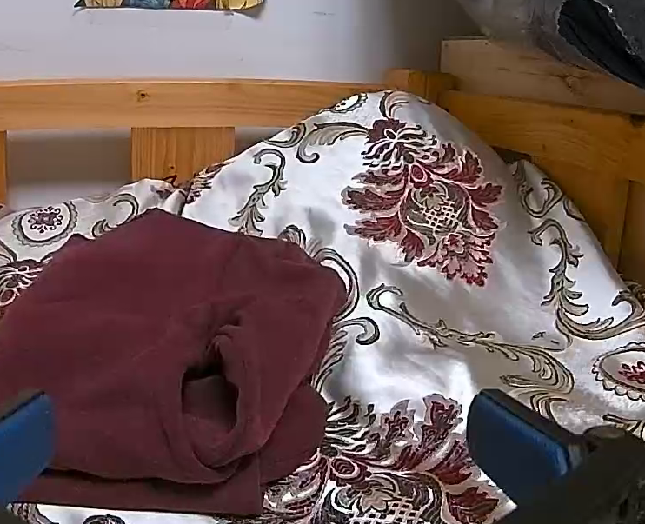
how far apart the point at (86, 79) and the wooden bed rail at (80, 110)
Tell me briefly. It comes to 3.6cm.
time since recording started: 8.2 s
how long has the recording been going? 8.2 seconds
depth check: the point at (120, 183) vs the point at (266, 339), which is farther
Tell me briefly. I think the point at (120, 183).
What distance is the wooden bed rail at (80, 110) from the camera at? Tell me briefly. Looks like 66.0cm.
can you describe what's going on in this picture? a folded maroon garment is lying on shiny white fabric with a red and brown floral pattern. behind it there's a wooden frame against a pale wall, and something dark sits in the top right corner. two blue-and-black gripper fingers poke in at the lower left and right edges.
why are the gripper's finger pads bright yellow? they aren't yellow, the pads are blue.
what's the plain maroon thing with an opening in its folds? it's a folded piece of clothing.
